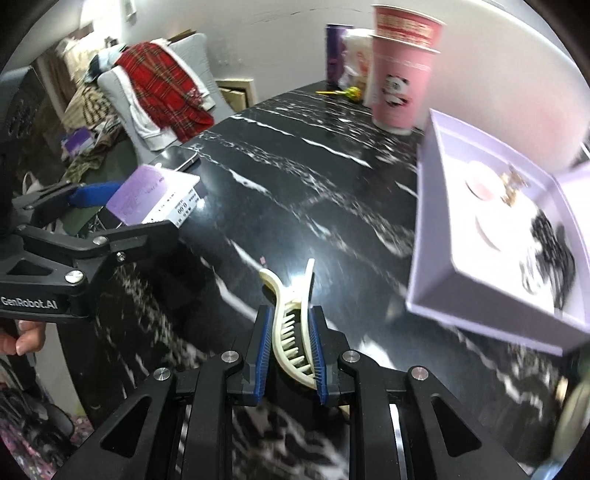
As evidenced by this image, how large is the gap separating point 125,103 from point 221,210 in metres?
0.755

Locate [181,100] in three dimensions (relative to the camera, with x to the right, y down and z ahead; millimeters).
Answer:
(-390, -540, 610)

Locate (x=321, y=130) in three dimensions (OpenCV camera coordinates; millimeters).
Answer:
(39, -157, 261)

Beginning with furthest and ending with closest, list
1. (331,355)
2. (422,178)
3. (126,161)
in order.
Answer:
(126,161)
(422,178)
(331,355)

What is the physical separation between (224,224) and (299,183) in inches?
3.08

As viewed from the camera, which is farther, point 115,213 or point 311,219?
point 311,219

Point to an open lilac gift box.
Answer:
(490,236)

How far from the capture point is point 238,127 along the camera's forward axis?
0.283m

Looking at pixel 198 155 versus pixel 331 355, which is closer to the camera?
pixel 331 355

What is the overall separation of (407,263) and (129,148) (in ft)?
3.174

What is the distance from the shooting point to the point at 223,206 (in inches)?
7.77

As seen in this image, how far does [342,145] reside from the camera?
23.9 cm

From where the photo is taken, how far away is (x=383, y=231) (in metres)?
0.171

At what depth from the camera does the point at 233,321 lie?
0.141m

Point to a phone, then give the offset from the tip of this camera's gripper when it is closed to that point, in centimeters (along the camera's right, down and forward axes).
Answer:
(176,158), offset (-14.3, -15.2, 11.1)

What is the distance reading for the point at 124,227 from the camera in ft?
0.293

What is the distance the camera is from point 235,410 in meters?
0.110

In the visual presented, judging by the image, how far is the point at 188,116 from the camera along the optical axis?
0.660 meters

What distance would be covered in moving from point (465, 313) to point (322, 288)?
10.1cm
